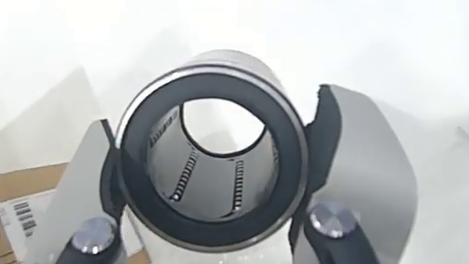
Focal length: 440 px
Let's figure out how wide the cylinder is. Give it in inches. Format: JSON
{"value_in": 1.9}
please estimate depth for the cylinder
Give it in inches. Format: JSON
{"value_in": 4.9}
